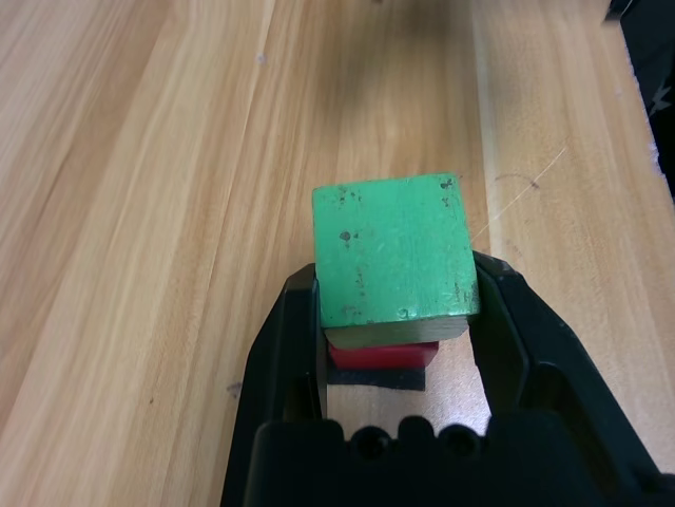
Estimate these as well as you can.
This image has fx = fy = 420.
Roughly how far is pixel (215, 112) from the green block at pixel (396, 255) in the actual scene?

about 7.6 in

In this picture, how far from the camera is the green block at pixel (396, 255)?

about 4.4 in

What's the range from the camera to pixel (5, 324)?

about 8.1 in

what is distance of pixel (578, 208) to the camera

about 8.5 in

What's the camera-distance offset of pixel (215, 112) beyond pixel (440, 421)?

about 3.0 in

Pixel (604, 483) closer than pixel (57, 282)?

yes

